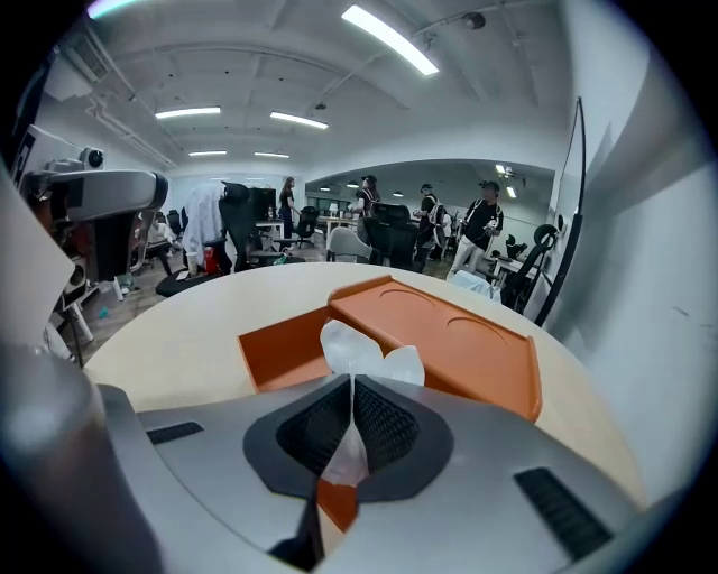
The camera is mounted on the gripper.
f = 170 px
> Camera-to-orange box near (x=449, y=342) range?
7 inches
